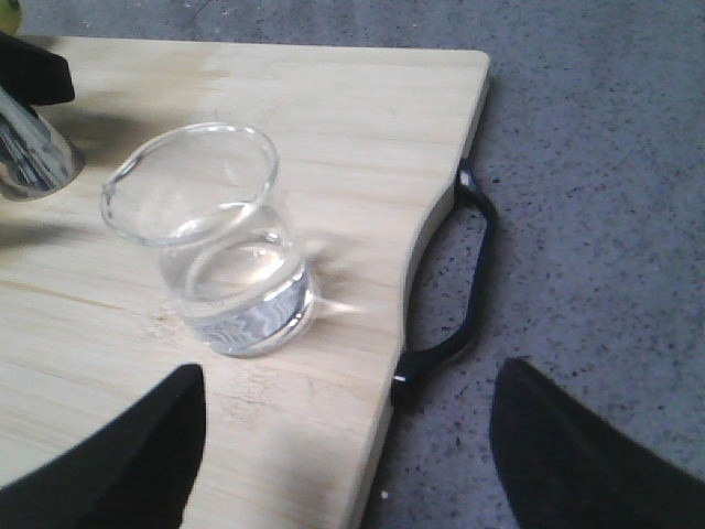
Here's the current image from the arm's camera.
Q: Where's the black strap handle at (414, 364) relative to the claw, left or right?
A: right
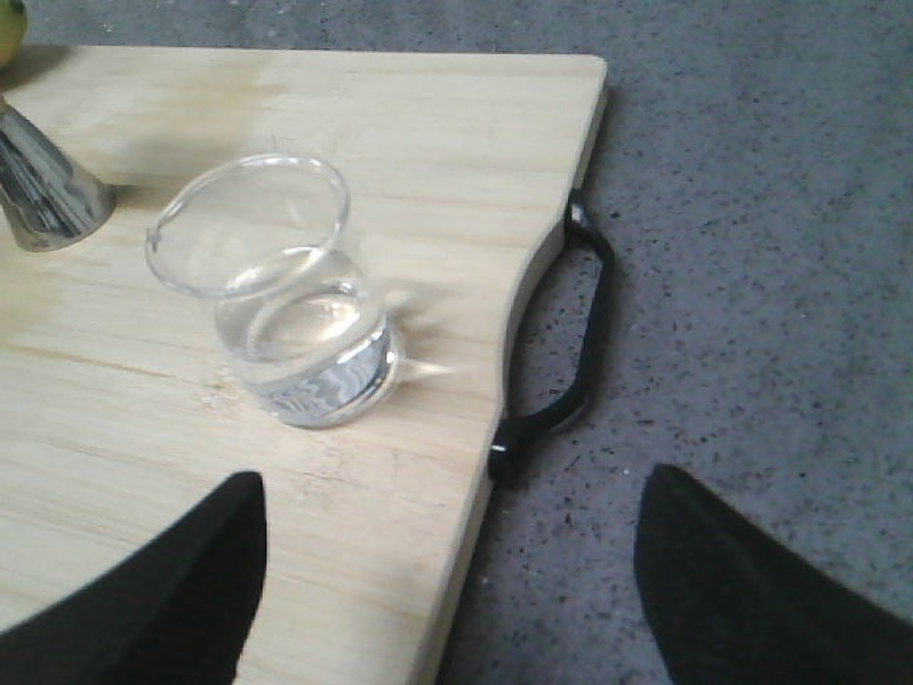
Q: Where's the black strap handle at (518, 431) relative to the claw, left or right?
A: right
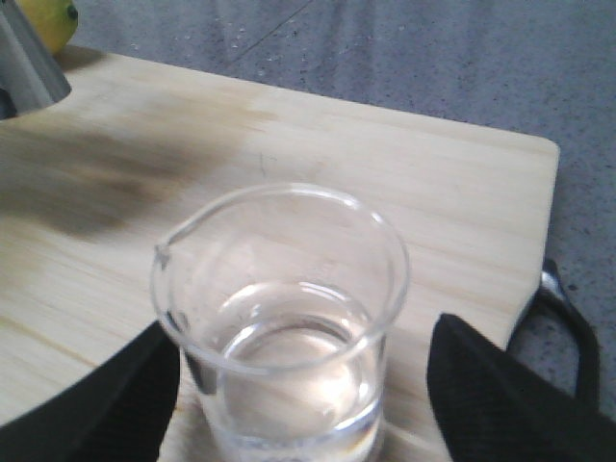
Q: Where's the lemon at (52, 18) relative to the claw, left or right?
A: left
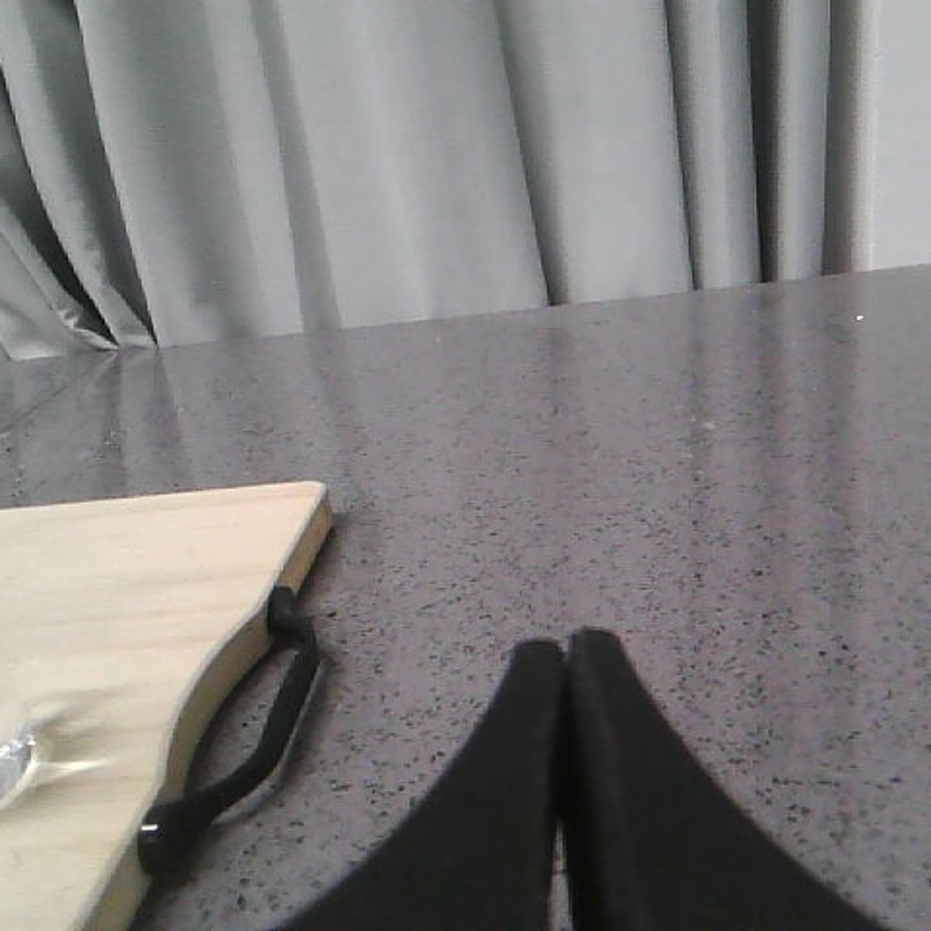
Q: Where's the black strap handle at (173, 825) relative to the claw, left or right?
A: left
